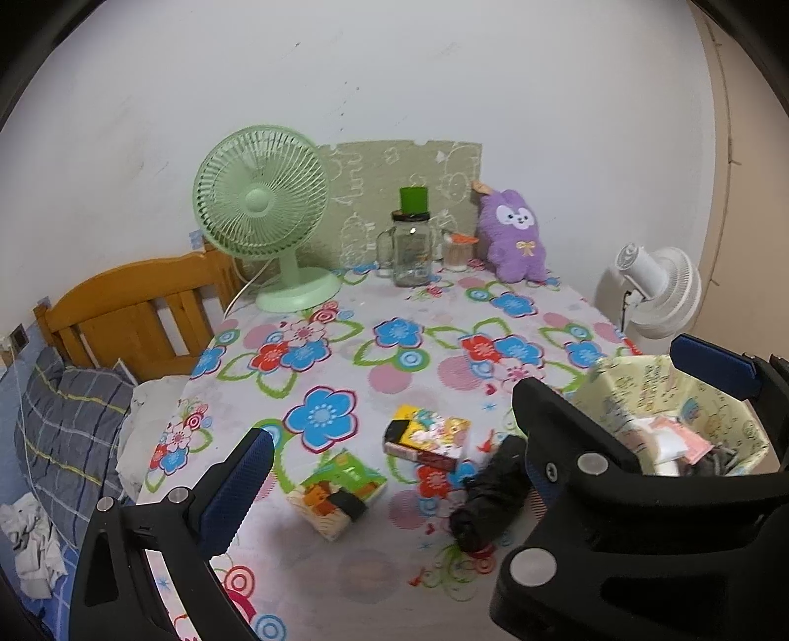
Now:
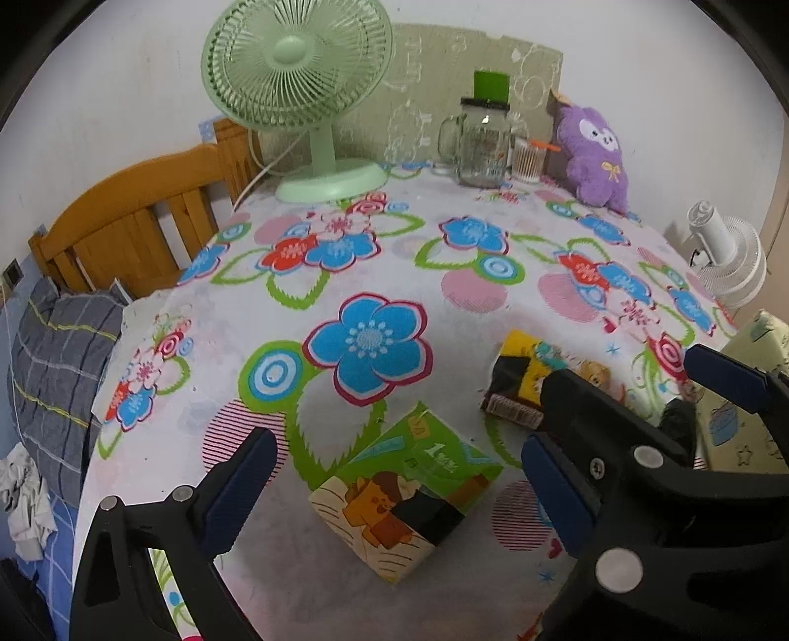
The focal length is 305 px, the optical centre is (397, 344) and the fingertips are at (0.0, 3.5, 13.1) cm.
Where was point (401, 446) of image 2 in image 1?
[331, 468]
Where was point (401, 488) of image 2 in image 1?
[331, 488]
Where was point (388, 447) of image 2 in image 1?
[325, 469]
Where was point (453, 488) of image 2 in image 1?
[357, 488]
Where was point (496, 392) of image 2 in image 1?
[388, 440]
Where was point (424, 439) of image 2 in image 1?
[343, 465]
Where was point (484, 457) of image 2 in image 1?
[376, 474]
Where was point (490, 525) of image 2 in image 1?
[388, 513]
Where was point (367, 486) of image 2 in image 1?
[315, 487]
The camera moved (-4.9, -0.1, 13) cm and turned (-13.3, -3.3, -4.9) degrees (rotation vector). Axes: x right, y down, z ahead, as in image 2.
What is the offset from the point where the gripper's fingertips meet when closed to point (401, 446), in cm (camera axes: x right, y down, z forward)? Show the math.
Match in image 1: (331, 468)
Lens distortion: too large to triangulate
Depth by eye ~ 12.4 cm
Right of the camera ~ 0.1 cm
Down from the camera ~ 4.3 cm
From the fingertips = (right, down, depth) - fingertips = (0.1, 4.3, 12.4) - (0.0, 3.5, 13.1) = (0.1, 0.8, -0.7) cm
Is that point where the fingertips would close? yes
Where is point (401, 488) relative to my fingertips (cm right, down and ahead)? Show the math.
Match in image 1: (331, 488)
Lens distortion: too large to triangulate
Depth by eye ~ 11.1 cm
Right of the camera ~ 0.1 cm
Down from the camera ~ 5.7 cm
From the fingertips = (right, down, depth) - fingertips = (0.1, 5.7, 11.1) - (0.0, 3.5, 13.1) = (0.1, 2.2, -2.0) cm
Is that point where the fingertips would close? maybe
